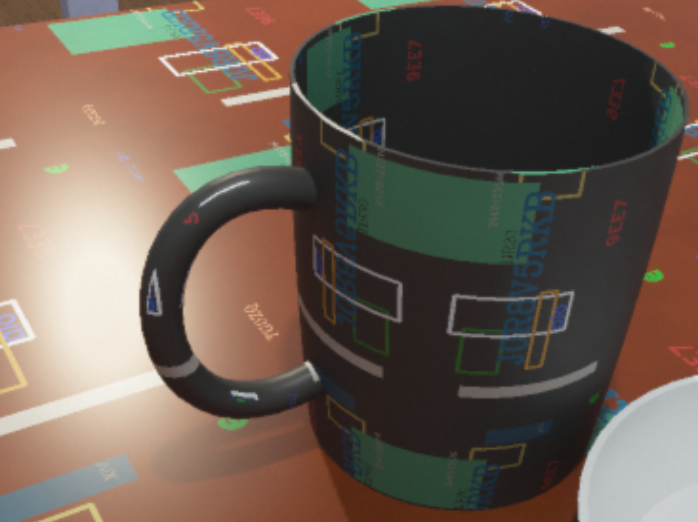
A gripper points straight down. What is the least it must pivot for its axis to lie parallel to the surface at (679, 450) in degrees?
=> 32 degrees
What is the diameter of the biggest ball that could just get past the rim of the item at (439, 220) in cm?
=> 9.4 cm
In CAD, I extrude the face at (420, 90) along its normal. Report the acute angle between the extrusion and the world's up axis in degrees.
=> 89 degrees
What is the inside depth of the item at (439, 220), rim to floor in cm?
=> 10.2 cm
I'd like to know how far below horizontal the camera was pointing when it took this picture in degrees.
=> 34 degrees
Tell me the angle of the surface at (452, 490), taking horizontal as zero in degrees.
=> 85 degrees
